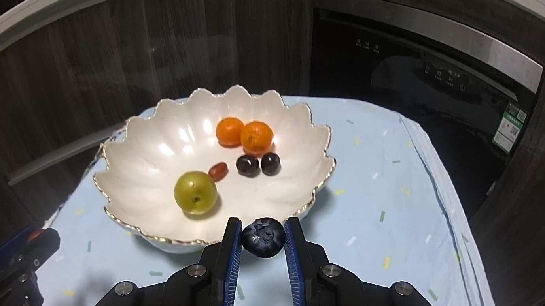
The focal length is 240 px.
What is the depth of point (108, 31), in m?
0.406
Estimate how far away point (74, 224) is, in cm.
25.0
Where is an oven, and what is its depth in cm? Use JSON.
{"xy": [417, 76], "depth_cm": 41.0}
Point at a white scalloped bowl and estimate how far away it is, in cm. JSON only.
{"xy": [148, 147], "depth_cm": 33.4}
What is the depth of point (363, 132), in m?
0.394
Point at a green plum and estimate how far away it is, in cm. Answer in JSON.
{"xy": [195, 192], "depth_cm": 24.6}
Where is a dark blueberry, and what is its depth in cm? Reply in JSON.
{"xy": [263, 237], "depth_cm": 11.2}
